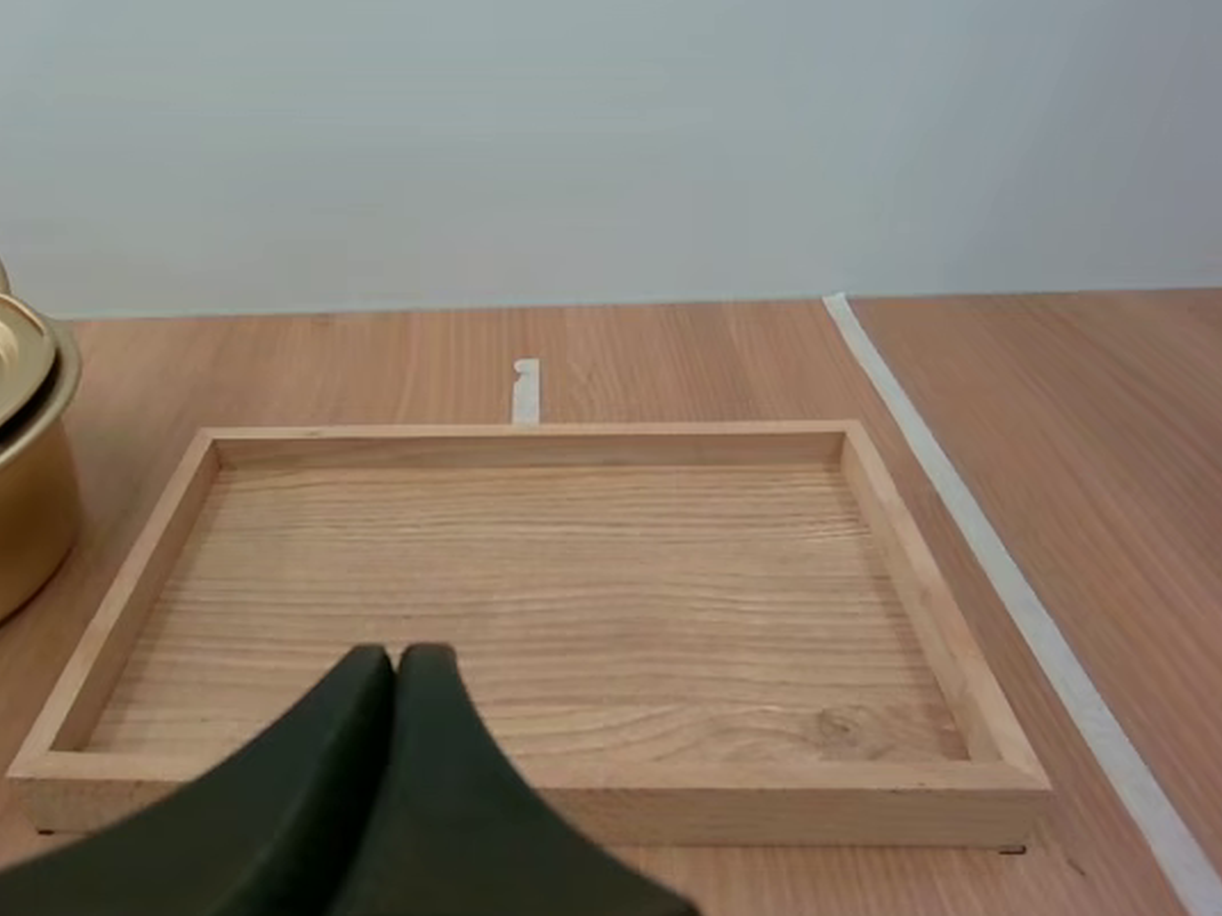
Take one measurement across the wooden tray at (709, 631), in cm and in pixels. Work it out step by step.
Real size: about 25.7 cm
Edges: (92, 625), (969, 635)
Size in the image = sqrt((969 - 92)^2 + (635 - 625)^2) = 877 px
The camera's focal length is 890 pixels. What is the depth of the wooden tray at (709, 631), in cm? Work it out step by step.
Depth = focal length * real size / size in the image = 890 * 25.7 / 877 = 26.1 cm
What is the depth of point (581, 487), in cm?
33.6
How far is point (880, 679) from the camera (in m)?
0.257
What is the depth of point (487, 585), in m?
0.296
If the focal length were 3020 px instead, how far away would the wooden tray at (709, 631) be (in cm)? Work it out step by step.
Depth = focal length * real size / size in the image = 3020 * 25.7 / 877 = 88.5 cm
